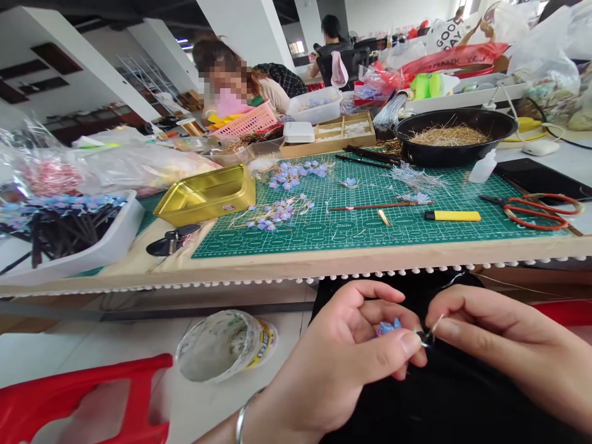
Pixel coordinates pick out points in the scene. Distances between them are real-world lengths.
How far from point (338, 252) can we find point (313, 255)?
4.1 cm

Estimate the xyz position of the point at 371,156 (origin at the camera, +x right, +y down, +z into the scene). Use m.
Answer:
(0.206, -0.239, 0.502)

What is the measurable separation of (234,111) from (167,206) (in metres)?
0.456

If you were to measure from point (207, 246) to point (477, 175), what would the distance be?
55.4 cm

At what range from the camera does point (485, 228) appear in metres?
0.240

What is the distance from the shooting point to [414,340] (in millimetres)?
108

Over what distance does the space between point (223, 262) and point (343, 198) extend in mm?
274

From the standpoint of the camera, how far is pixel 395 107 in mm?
455

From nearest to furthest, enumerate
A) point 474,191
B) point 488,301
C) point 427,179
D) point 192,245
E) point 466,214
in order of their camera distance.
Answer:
point 488,301, point 466,214, point 474,191, point 427,179, point 192,245

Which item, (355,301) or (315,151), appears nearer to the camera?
(355,301)

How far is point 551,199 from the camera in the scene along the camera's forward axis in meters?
0.222

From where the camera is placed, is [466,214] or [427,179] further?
[427,179]

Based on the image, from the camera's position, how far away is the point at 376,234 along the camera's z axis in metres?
0.302

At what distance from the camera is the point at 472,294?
108 mm

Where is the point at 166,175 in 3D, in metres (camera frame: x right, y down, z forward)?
(-0.343, -0.167, 0.631)

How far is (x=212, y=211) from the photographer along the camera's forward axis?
0.503 m

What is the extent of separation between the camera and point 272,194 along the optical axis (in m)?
0.503

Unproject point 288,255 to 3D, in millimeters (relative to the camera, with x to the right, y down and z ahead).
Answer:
(-9, 73, 323)

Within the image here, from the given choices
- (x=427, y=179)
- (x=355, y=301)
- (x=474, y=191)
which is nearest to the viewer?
(x=355, y=301)

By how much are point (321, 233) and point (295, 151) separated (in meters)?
0.426

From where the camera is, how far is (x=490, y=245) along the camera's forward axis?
22.2 centimetres

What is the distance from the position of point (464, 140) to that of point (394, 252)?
0.395 m

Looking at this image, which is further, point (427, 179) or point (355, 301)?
point (427, 179)
